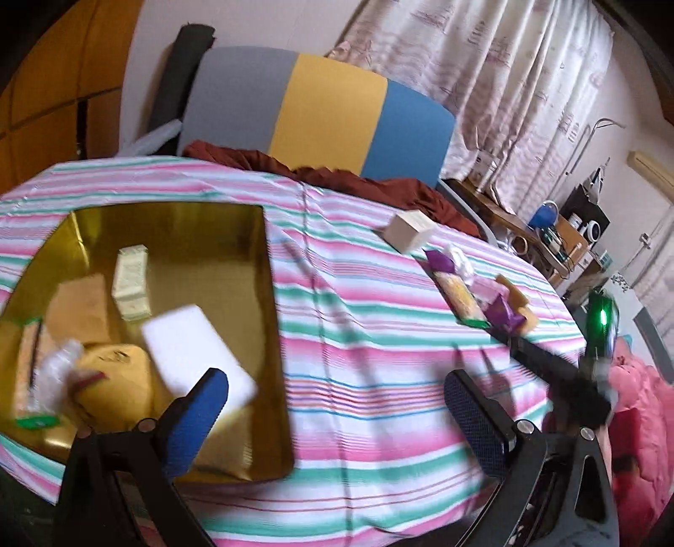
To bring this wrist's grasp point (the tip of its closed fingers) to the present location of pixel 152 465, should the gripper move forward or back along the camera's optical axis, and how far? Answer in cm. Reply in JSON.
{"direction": "back", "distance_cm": 8.4}

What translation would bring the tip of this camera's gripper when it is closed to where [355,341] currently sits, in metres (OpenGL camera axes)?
(0.021, -0.012, -0.123)

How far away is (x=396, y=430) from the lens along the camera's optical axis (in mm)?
197

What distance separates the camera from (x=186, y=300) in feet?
0.740

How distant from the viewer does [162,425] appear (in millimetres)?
63

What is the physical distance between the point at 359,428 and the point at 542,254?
2.117 meters

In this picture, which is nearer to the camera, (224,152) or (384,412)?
(384,412)

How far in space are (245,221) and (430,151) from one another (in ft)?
3.398

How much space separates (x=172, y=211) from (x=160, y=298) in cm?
11.3

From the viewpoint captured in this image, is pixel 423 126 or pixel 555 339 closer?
pixel 555 339

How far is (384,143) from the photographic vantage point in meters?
0.915

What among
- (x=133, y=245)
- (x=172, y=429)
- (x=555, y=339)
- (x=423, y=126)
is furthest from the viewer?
(x=423, y=126)

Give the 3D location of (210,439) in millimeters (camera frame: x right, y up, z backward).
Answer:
(-90, -105, -149)

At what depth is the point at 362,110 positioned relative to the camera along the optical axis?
82.1cm

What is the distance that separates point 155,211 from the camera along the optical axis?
24.4cm

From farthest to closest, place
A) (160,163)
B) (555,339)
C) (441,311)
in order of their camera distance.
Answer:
(555,339) > (160,163) > (441,311)

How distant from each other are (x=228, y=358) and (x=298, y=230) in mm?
227

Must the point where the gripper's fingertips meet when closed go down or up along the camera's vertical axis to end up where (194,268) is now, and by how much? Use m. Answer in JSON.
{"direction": "up", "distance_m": 0.063}

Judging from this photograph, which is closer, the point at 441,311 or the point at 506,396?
the point at 506,396

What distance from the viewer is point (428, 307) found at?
0.335 meters

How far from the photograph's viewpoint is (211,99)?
0.682 meters

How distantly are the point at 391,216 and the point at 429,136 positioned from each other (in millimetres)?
752

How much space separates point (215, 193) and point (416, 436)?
0.418 m

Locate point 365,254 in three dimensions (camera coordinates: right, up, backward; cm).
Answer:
(4.5, 5.7, -37.2)

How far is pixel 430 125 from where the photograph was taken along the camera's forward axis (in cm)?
90.8

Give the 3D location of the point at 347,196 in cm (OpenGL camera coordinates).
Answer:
(2.8, 21.0, -52.7)

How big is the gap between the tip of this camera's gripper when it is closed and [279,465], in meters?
0.097
